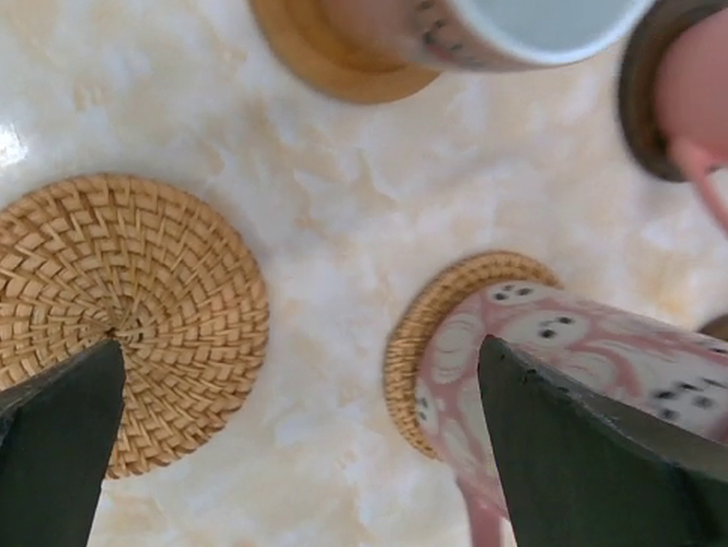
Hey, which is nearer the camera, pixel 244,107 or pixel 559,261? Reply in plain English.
Of pixel 244,107 and pixel 559,261, the shallower in depth is pixel 244,107.
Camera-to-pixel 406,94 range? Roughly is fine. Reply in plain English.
The estimated depth of pixel 406,94 from the camera is 223 mm.
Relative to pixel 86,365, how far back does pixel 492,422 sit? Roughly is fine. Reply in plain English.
In this image, pixel 492,422 is behind pixel 86,365 by roughly 23 mm.
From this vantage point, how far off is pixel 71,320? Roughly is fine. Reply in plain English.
The scene depth at pixel 71,320 is 187 mm.
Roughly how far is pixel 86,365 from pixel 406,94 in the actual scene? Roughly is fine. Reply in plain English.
Measured in 3D, the distance from pixel 86,365 to pixel 406,94 is 154 mm.
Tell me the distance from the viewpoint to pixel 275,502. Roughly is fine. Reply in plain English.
Relative to the camera, pixel 275,502 sits at a depth of 242 mm.
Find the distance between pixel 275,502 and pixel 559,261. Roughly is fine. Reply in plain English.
The distance from pixel 275,502 to pixel 559,261 is 167 mm.
